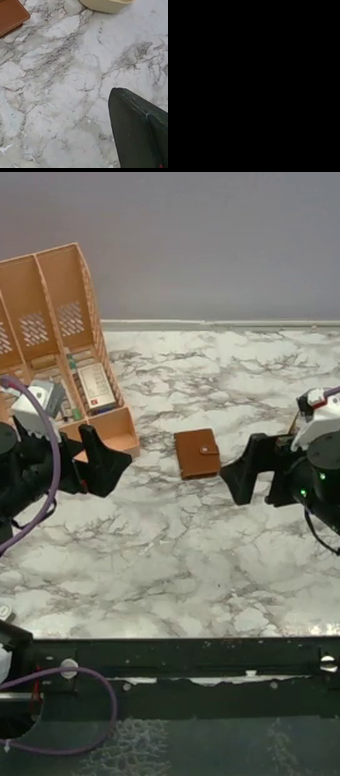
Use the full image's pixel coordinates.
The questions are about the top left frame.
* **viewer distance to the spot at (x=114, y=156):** 0.49 metres
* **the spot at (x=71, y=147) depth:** 0.45 metres
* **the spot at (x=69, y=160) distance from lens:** 0.45 metres
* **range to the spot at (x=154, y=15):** 0.62 metres
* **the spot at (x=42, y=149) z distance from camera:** 0.43 metres
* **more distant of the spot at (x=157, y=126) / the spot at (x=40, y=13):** the spot at (x=40, y=13)
